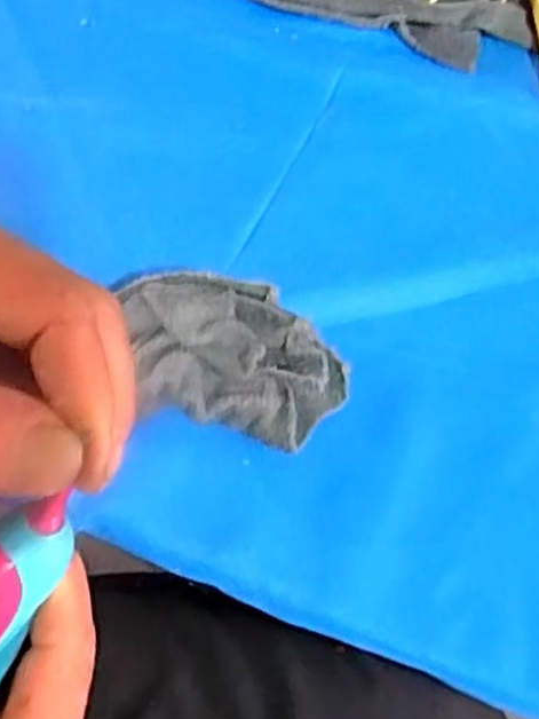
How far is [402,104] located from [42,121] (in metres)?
0.191

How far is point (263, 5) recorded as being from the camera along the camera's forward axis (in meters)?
0.439

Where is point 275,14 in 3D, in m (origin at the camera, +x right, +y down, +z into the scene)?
(0.004, -0.200, 0.439)

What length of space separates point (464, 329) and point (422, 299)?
2.2 centimetres

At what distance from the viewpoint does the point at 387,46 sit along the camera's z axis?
1.431 feet

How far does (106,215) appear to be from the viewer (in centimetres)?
38.1

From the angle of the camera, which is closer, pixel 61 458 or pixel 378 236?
pixel 61 458

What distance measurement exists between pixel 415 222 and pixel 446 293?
41 millimetres

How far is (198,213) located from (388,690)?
0.215 m

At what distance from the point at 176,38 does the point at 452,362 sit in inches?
9.00

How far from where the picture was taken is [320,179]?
1.304 ft

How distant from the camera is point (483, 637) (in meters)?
0.320

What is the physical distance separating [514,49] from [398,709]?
342mm

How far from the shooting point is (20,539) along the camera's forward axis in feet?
0.753

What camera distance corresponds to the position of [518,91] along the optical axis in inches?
16.81

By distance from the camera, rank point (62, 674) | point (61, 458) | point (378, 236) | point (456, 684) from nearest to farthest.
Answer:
1. point (61, 458)
2. point (62, 674)
3. point (456, 684)
4. point (378, 236)

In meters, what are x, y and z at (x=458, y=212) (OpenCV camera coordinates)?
(0.093, -0.074, 0.393)

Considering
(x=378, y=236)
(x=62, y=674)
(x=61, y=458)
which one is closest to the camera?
(x=61, y=458)

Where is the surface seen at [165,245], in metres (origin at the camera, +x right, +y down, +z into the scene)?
(-0.050, -0.055, 0.377)

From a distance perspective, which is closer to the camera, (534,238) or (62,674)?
(62,674)

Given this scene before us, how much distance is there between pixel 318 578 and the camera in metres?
0.320

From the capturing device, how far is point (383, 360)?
0.361 metres
